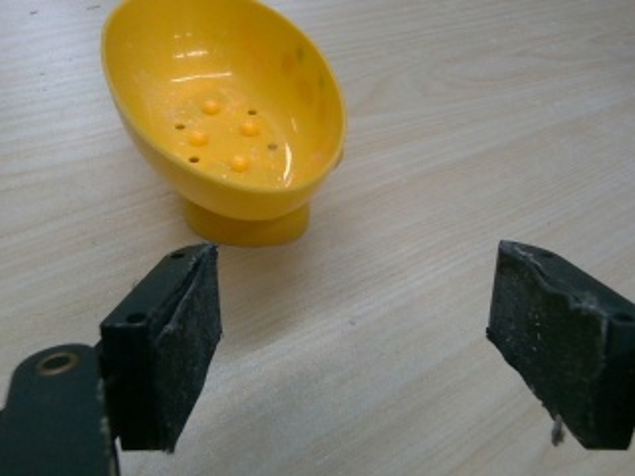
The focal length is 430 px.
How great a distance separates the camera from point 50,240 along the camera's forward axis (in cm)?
16.1

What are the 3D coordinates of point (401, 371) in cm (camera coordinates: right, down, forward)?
(2.9, 4.7, 15.0)

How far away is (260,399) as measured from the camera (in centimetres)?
13.7

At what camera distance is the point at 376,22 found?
31.3 centimetres

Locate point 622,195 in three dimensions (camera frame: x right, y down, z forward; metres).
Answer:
(0.165, -0.023, 0.230)

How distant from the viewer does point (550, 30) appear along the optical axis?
353 mm

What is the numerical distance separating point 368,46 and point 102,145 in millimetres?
184

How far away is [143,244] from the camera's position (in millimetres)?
166

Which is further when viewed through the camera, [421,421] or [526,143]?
[526,143]

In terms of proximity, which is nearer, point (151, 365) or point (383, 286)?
point (151, 365)

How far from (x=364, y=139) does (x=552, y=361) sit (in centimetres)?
16.7

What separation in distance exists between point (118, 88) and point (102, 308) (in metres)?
0.07

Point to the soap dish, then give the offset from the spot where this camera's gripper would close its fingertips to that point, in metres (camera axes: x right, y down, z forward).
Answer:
(223,110), offset (-0.051, -0.062, 0.069)

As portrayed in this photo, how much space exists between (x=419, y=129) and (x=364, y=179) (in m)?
0.06

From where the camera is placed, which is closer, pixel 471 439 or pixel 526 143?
pixel 471 439

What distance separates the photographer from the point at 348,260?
6.93 inches

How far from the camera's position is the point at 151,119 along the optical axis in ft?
0.55

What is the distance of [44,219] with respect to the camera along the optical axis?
0.17 m
